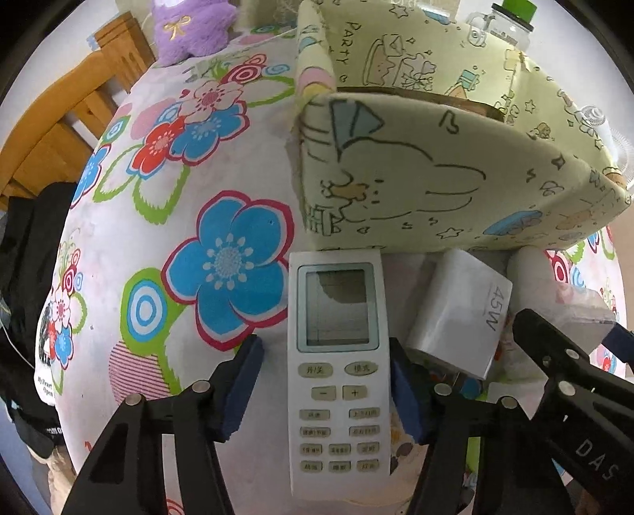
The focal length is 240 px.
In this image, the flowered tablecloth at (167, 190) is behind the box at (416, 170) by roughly 9.0 cm.
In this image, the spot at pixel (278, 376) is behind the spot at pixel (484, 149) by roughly 7.3 cm.
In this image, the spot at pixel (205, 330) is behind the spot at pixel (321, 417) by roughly 3.4 cm.
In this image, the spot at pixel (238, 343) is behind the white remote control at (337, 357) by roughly 2.5 cm.
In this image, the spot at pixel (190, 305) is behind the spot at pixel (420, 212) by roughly 4.7 cm.
